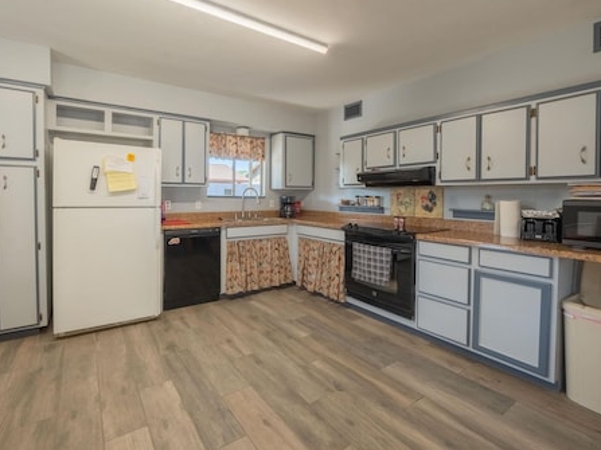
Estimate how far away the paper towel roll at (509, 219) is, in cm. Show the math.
Edges: (508, 200), (508, 239)
Actual size ≈ 32.6 cm
Apparent size = 239 − 200 = 39 px
Focal length ≈ 300 px
Depth = focal length × actual size ÷ apparent size = 300 × 32.6 ÷ 39 = 250.8 cm
